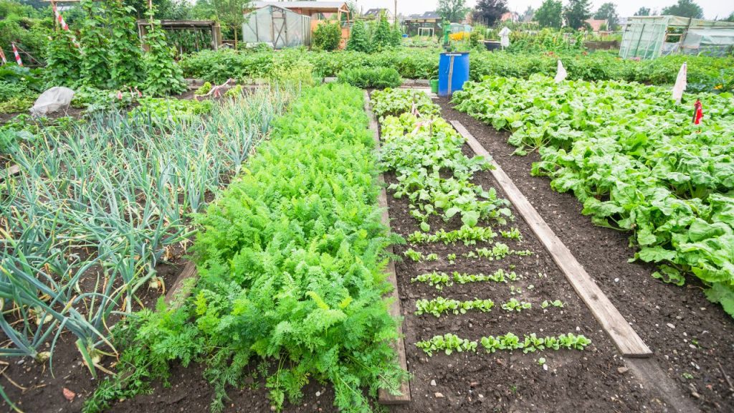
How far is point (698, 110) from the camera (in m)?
4.47
